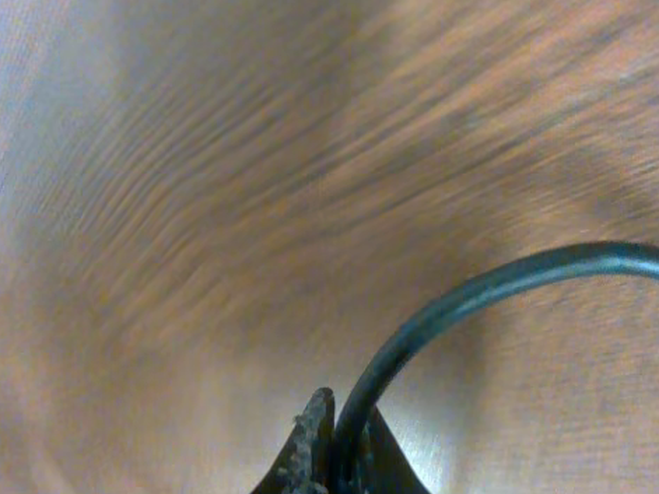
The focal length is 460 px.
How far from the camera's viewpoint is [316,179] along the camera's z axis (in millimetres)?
110

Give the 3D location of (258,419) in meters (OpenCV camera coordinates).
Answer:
(-0.024, 0.059, 0.156)

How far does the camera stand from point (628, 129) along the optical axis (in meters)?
0.071

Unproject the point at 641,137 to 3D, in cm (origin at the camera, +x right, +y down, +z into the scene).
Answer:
(5.0, -1.8, 7.0)

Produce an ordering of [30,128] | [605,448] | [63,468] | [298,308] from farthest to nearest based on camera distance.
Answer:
[63,468], [30,128], [298,308], [605,448]

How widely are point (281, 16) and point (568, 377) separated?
98 millimetres

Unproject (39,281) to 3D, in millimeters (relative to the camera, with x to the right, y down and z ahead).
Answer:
(-140, 17, 224)

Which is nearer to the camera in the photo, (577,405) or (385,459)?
(385,459)

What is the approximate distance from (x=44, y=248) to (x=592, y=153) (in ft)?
0.725

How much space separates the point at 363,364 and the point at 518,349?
0.137 ft

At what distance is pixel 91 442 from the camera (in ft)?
0.839

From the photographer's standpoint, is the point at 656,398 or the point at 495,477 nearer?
the point at 656,398

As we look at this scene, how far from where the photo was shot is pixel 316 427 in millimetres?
74

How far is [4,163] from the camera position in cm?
20.4

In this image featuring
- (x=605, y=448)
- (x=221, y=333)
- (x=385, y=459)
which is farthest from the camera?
(x=221, y=333)

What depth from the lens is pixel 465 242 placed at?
9.3 cm

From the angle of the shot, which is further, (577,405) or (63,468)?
(63,468)

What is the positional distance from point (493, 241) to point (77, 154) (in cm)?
15.1

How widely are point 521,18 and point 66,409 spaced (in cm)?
29.1

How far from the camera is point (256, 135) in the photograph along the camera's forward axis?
4.57 inches

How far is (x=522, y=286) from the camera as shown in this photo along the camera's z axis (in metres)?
0.088

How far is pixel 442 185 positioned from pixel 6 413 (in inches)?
14.95

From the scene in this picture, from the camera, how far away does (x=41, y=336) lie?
247mm
